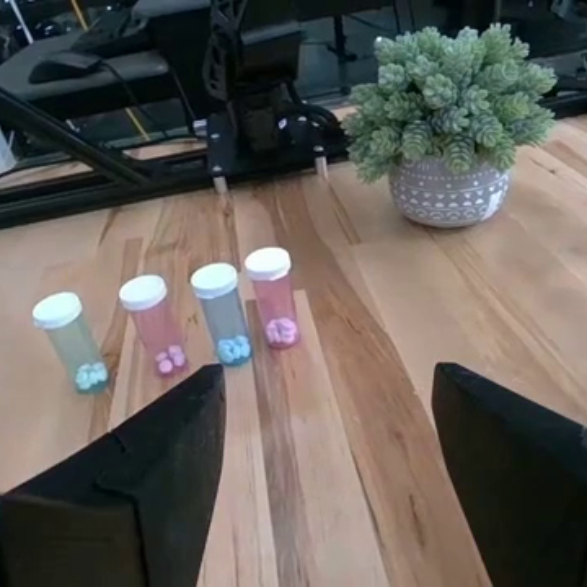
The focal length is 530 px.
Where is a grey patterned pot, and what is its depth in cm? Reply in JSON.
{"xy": [449, 201], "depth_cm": 39.4}
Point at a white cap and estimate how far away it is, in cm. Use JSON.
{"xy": [141, 294], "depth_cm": 30.1}
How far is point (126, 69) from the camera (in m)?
0.846
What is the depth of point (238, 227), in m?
0.480
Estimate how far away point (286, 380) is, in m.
0.312
